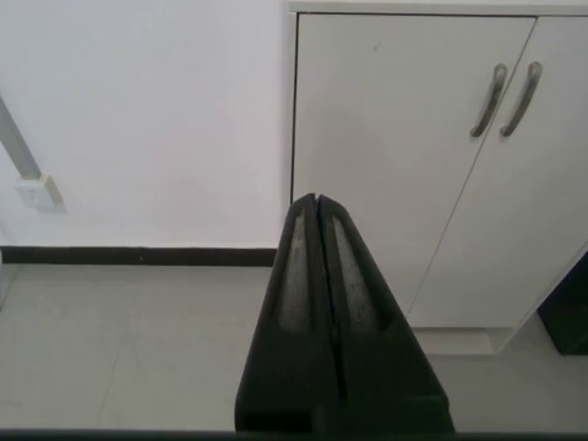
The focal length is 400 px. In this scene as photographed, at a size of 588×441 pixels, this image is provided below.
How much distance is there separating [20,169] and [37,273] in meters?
0.346

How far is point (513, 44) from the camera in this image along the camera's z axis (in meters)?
0.424

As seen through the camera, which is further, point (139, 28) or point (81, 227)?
point (81, 227)

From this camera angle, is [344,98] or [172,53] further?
[172,53]

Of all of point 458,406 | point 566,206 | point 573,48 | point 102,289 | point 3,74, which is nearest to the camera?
point 573,48

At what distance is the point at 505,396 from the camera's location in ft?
2.932

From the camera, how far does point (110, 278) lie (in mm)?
1048

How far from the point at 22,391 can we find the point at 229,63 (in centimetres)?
82.3

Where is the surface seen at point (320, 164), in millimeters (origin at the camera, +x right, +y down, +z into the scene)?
(33, -72, 520)

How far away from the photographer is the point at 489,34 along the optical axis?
0.415m

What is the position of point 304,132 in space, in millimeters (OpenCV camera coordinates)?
(12, -104, 482)

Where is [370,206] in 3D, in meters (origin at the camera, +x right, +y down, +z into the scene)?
(0.109, -0.020, 0.583)

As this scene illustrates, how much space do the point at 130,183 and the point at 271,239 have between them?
35.7cm

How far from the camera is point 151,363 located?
0.905m

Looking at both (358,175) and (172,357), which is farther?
(172,357)

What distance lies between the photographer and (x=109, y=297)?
1015 millimetres

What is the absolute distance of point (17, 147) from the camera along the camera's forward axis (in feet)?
2.660

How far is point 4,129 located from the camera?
777 millimetres

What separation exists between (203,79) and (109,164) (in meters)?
0.299

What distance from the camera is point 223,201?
3.089 feet

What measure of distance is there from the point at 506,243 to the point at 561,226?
81 mm

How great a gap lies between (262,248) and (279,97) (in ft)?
1.414

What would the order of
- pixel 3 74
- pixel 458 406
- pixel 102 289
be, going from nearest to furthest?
pixel 3 74 → pixel 458 406 → pixel 102 289
